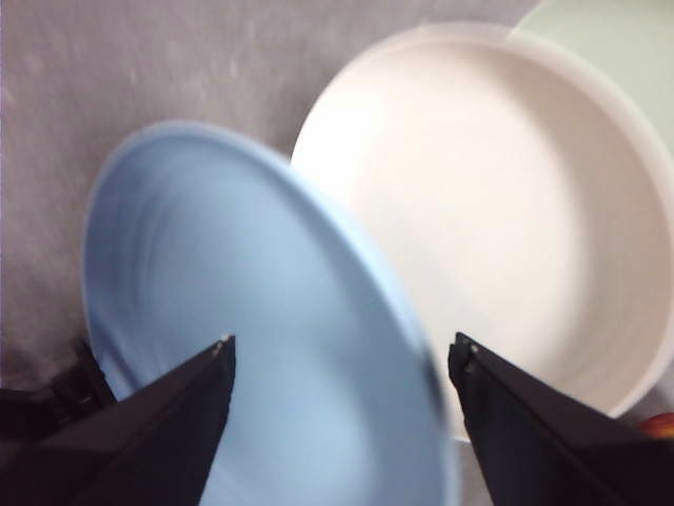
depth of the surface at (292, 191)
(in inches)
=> Roughly 6.3 inches
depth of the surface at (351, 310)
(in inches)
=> Roughly 6.6 inches
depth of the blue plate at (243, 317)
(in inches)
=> Roughly 8.1 inches
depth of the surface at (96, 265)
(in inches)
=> Roughly 9.1 inches
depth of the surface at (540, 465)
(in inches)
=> Roughly 3.5 inches
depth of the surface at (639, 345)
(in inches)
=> Roughly 7.5 inches
